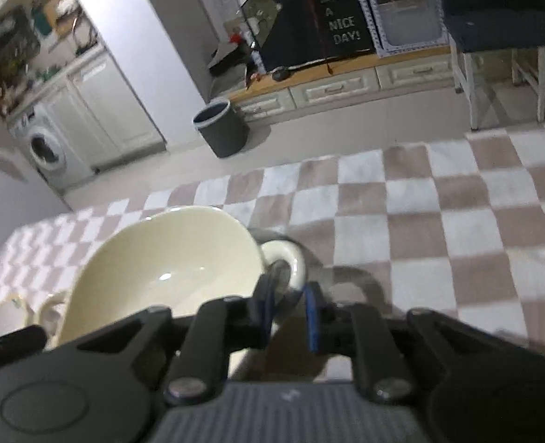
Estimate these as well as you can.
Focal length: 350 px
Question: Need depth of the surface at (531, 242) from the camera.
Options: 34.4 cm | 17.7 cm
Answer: 17.7 cm

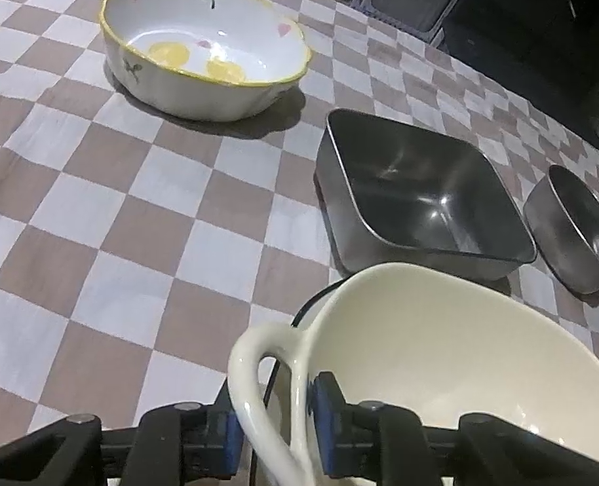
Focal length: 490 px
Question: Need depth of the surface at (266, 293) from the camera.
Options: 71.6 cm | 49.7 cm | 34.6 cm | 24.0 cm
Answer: 24.0 cm

